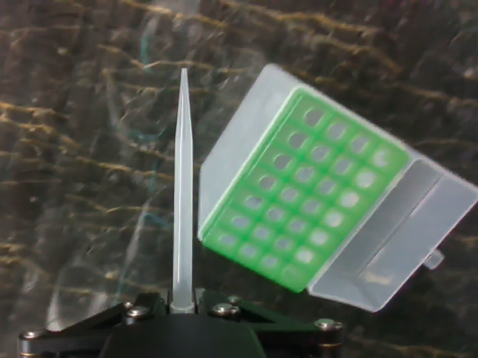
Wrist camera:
Question: Give me the range from the camera to the grid at x=324, y=165. Give it in mm.
Answer: Roughly 288 mm from the viewpoint.

Question: How wide does the hand have to open to take the grid at x=324, y=165, in mm?
Answer: 85 mm or so.

Question: Work out how long the grid at x=324, y=165 is. Give it in mm.
Answer: Somewhere around 120 mm.

